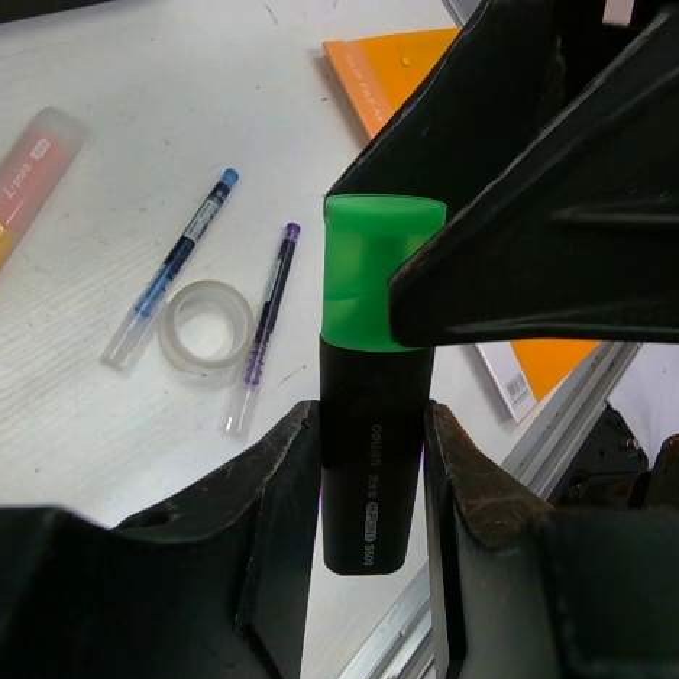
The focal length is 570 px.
### Going by the picture, should the tape roll be shifted right or left to make it more off-centre?
left

### For the longest reach from an image edge to the tape roll, should the arm enter from the left or right edge?
right

